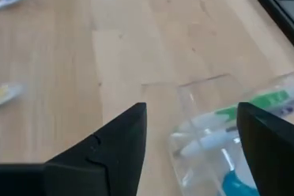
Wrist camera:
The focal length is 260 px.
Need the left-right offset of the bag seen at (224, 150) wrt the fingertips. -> Right: 0.048 meters.
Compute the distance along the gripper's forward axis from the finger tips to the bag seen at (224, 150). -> Around 0.117 meters.
